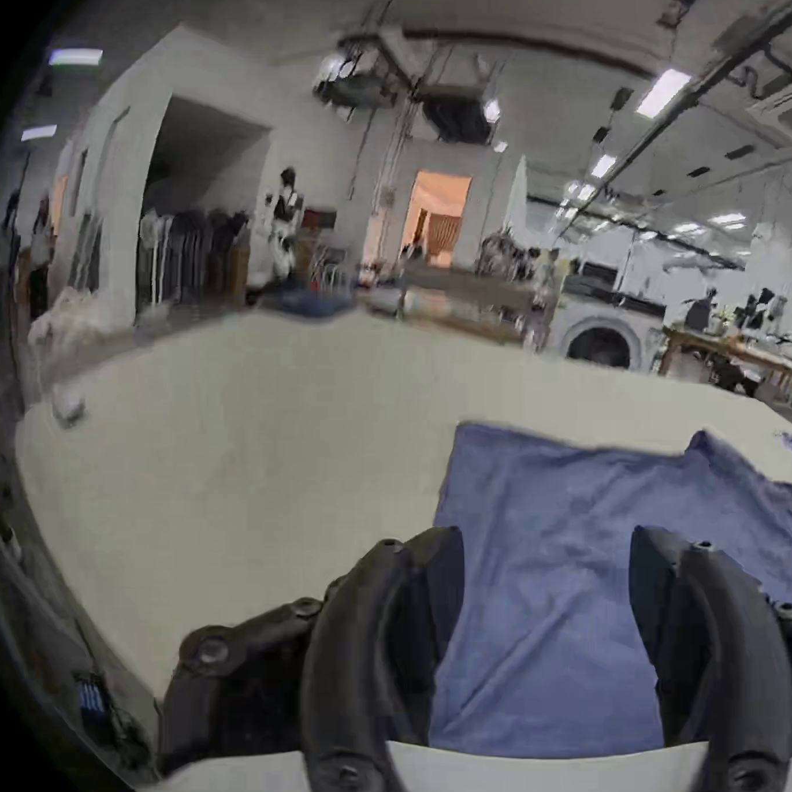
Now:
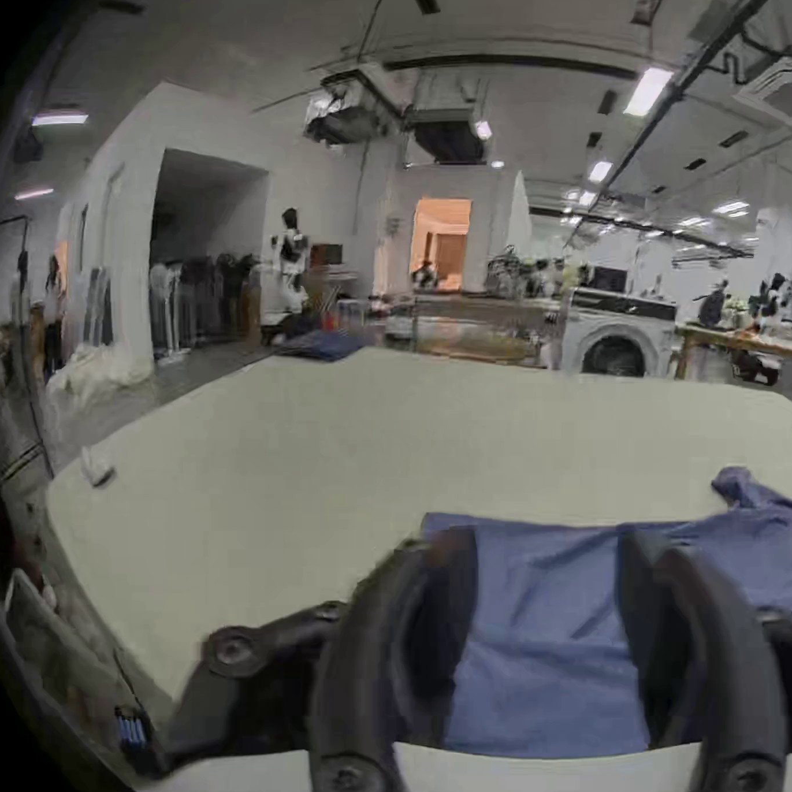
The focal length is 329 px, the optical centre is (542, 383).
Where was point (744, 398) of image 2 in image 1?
[727, 401]
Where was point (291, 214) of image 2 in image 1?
[289, 173]
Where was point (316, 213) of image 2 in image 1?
[314, 176]
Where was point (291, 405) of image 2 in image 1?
[274, 360]
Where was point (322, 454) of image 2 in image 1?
[304, 411]
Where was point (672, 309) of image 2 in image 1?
[661, 308]
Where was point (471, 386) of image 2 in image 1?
[460, 360]
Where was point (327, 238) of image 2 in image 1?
[322, 202]
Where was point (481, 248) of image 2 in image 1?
[475, 229]
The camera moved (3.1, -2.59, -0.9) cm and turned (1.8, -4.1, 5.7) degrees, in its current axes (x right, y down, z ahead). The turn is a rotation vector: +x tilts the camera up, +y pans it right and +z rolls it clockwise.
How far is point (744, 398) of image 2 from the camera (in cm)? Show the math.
Same point in image 1: (727, 401)
Lens distortion: too large to triangulate
Depth by eye ≈ 110.3 cm
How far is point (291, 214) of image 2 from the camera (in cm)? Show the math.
Same point in image 1: (289, 173)
Lens distortion: too large to triangulate
Depth by eye ≈ 264.1 cm
